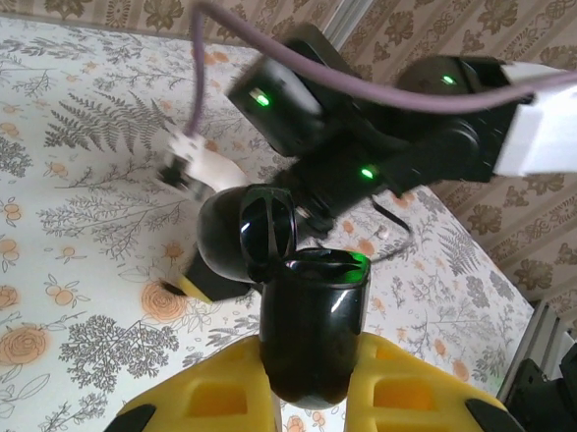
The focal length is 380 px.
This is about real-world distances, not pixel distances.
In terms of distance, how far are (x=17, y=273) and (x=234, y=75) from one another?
1.516ft

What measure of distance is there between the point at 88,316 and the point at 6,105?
237 millimetres

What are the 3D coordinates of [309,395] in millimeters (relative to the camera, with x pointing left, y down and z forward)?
(-4, 34, 71)

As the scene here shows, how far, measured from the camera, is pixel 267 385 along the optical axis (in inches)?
2.67

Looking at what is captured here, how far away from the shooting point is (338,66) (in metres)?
0.238

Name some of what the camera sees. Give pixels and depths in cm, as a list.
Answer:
- flowered table (63, 179): 36.7 cm
- charging case (314, 321): 6.7 cm

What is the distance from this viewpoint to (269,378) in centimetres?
7.3

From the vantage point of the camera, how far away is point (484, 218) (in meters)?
0.775

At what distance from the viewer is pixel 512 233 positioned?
0.745 m

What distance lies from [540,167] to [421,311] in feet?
1.089

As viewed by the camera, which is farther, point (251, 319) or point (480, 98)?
point (251, 319)

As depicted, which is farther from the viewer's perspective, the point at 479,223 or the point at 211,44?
the point at 479,223

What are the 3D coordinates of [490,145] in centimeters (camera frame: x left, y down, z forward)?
(-12.2, -4.2, 22.5)

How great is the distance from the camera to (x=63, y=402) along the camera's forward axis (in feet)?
0.869

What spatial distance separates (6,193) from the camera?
1.089ft

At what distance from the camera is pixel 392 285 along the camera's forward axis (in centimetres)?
52.3

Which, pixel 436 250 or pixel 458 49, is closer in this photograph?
pixel 436 250

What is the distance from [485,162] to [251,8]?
0.628 m
